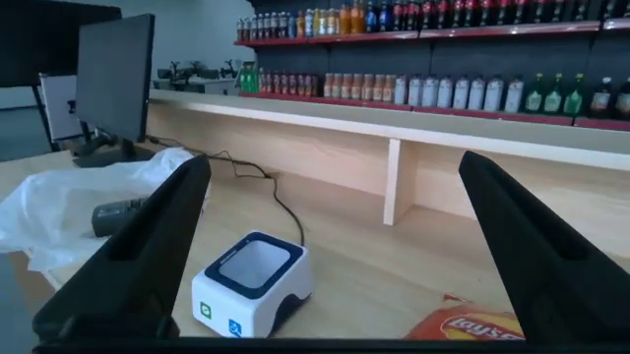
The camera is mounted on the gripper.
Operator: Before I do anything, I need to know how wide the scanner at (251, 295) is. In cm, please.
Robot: Approx. 13.9 cm
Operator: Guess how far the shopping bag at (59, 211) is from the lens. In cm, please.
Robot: Approx. 53.4 cm
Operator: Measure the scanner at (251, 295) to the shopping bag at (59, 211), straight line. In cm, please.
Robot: Approx. 42.3 cm
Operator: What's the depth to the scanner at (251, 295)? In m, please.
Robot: Approx. 0.326 m
